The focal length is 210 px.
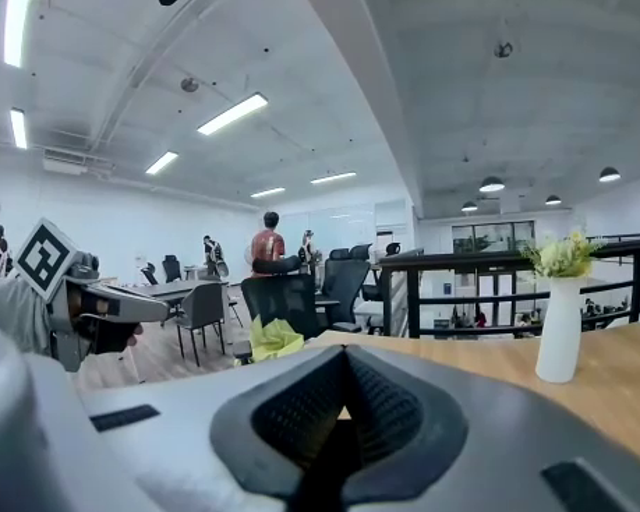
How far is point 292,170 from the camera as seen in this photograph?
18.982 ft

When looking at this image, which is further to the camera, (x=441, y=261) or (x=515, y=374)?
(x=441, y=261)

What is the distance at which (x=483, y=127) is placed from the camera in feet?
9.474

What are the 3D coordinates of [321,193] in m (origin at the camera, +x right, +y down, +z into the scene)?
(0.018, -1.801, 5.889)

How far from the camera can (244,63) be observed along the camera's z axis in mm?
2165

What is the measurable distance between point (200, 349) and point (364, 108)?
4.463m

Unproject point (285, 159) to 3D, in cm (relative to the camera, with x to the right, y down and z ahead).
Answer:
(-93.0, -242.3, 503.3)

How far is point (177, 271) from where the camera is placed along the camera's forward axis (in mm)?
4933

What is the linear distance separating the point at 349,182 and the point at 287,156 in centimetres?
178.6

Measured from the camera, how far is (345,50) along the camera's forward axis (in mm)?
847

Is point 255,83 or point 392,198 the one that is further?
point 392,198

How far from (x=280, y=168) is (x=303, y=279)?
4.810 metres

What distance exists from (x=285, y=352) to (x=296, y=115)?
3861 mm

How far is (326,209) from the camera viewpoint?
572.9cm

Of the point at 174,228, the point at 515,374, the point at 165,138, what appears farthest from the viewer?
the point at 174,228

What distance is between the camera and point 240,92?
271.7 centimetres

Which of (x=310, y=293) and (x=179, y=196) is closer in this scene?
(x=310, y=293)

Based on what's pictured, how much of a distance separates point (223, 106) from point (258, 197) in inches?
143.16

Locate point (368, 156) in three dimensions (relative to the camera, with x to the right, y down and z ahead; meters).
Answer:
(1.207, -2.530, 4.902)

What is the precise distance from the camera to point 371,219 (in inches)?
213.10

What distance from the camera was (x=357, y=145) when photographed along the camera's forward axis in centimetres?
453.1

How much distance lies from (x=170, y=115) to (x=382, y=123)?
3.693 meters

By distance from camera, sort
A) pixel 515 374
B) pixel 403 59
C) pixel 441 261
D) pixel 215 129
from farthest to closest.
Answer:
1. pixel 215 129
2. pixel 403 59
3. pixel 441 261
4. pixel 515 374
